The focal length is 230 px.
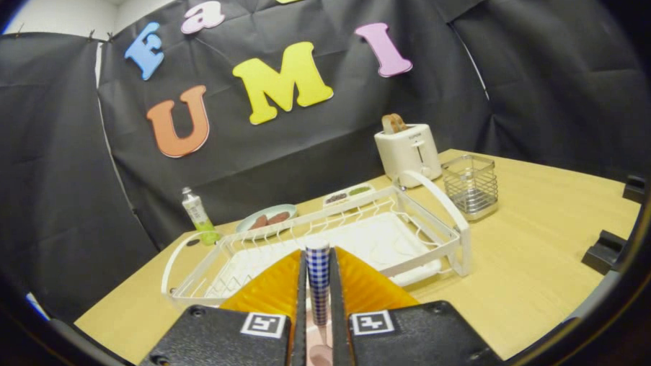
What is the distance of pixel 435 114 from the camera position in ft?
2.79

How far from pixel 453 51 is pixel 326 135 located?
753 millimetres

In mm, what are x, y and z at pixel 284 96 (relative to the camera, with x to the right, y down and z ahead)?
(-154, -372, 806)

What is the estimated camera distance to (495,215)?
30.8 cm

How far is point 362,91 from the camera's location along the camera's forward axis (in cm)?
81.7

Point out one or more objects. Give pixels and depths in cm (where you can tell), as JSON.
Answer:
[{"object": "blue-checked spoon", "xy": [318, 279], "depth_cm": 12.3}, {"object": "white dish rack", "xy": [425, 218]}]

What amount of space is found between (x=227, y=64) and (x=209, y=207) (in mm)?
683

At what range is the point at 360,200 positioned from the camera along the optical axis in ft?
1.54

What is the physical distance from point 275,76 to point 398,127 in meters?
0.51

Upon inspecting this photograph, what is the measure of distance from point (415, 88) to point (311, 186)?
2.061 ft

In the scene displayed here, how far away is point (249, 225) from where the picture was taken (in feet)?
2.30

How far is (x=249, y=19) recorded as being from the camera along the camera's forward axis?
2.287 feet

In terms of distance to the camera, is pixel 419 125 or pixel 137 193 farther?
pixel 137 193

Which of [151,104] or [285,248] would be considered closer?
[285,248]

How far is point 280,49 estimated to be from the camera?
29.63 inches

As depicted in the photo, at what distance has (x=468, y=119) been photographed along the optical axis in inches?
33.36

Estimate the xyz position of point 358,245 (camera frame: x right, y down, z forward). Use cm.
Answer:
(5.9, 12.9, 40.1)

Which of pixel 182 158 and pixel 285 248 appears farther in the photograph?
pixel 182 158
